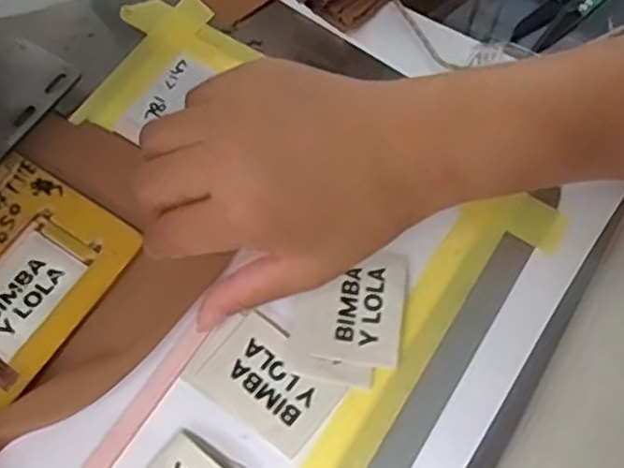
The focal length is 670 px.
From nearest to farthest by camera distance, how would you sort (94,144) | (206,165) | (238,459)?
(206,165)
(238,459)
(94,144)

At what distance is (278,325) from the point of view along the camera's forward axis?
317mm

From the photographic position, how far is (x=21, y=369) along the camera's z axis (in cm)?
30.9

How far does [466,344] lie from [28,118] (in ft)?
0.835

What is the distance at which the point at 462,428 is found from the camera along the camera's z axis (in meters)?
0.317

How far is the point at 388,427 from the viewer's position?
0.976 feet

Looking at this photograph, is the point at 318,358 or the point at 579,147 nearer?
the point at 579,147

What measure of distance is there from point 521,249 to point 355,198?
0.365ft

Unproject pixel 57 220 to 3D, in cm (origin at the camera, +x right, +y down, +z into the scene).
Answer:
(-13.1, -0.7, 34.2)

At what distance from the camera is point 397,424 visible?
0.982 feet

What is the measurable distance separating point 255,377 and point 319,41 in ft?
0.663

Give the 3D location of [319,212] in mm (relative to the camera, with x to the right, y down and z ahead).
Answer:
(3, -8, 261)

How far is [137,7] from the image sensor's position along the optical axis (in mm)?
403

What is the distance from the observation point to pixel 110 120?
37.1 centimetres

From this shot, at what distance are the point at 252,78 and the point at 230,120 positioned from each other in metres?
0.020

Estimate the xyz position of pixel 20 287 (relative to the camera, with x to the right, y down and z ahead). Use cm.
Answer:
(-14.5, 2.7, 33.0)

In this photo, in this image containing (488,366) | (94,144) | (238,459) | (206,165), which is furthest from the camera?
(94,144)

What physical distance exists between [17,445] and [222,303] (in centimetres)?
11.1

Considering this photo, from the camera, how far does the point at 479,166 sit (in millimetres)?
270

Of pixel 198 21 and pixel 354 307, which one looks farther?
pixel 198 21

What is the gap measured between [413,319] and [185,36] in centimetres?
21.6

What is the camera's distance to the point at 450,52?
38.3 centimetres
